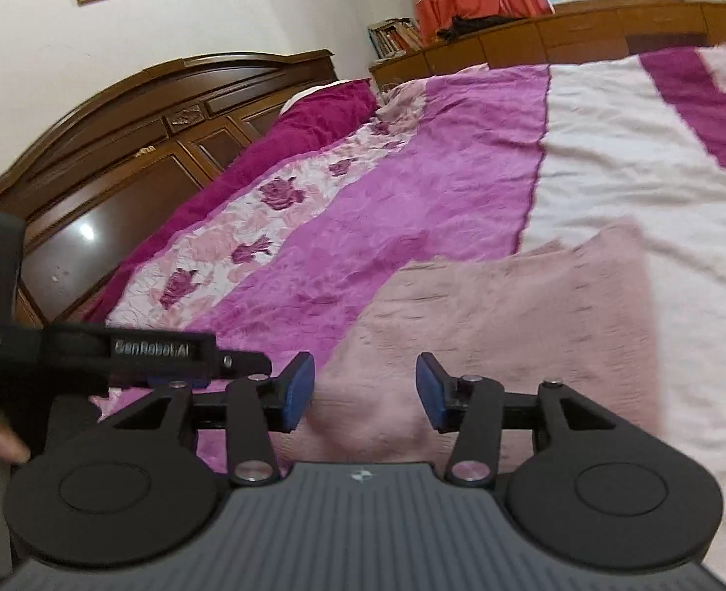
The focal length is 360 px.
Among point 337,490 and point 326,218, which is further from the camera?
point 326,218

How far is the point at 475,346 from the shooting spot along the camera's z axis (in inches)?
8.46

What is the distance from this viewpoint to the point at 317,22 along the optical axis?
1794 millimetres

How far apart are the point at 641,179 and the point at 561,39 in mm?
1947

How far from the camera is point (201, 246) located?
0.693m

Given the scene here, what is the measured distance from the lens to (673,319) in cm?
19.0

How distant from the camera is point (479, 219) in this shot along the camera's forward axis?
441 millimetres

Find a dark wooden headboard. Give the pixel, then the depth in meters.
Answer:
(134, 164), 0.945 meters

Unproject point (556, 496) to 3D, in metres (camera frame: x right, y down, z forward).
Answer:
(0.031, 0.033, 0.048)

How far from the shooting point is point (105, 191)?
34.01 inches

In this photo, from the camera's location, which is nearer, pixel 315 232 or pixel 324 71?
pixel 315 232

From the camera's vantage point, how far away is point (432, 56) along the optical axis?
1969 millimetres

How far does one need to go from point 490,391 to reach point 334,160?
3.356ft

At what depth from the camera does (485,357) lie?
196 millimetres

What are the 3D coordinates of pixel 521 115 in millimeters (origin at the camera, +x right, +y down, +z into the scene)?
(352, -394, 691)

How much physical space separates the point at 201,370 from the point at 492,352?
6.01 inches

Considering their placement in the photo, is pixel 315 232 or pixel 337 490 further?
pixel 315 232

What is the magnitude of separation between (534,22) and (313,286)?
218.3cm
